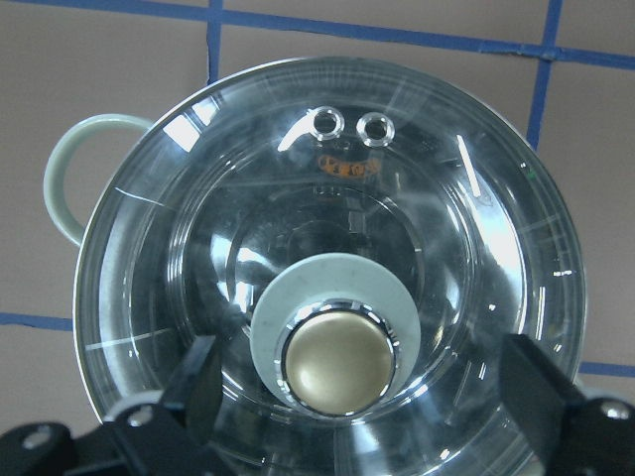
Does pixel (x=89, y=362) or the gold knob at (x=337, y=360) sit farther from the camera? pixel (x=89, y=362)
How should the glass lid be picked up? Grip it firmly by the knob in the middle and lift it straight up, taking care not to knock the glass.
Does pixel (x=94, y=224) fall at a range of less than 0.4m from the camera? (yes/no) yes
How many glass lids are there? One
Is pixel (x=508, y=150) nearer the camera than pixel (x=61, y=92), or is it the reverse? pixel (x=508, y=150)
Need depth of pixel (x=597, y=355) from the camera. 0.338m
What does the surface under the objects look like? Beige tiles with blue lines between them
